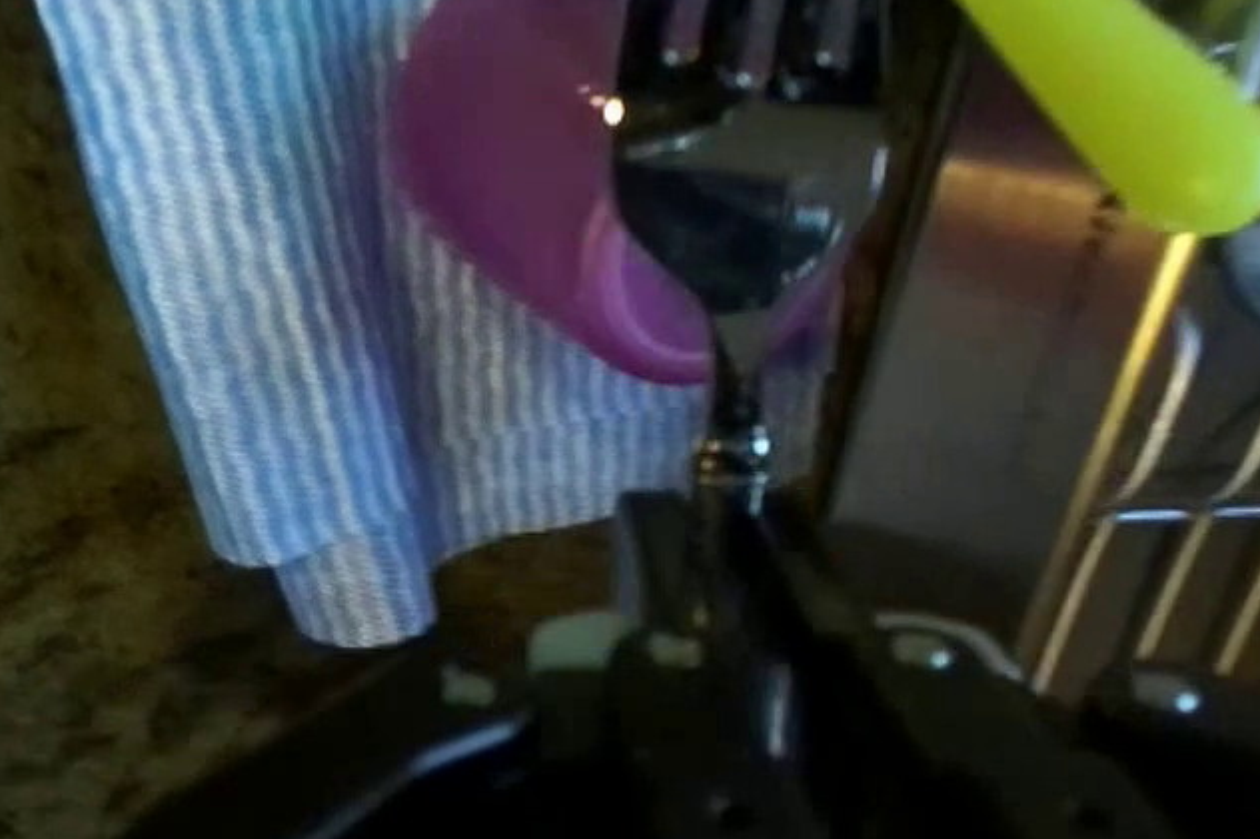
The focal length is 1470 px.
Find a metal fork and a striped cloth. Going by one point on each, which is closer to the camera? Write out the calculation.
Metal fork: at (753, 152), depth ≈ 16.0 cm
Striped cloth: at (398, 426), depth ≈ 33.4 cm
Depths: 16.0 < 33.4
Closer to the camera: metal fork
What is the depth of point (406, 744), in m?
0.113
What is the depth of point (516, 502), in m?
0.371
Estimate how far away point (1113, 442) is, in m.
0.328
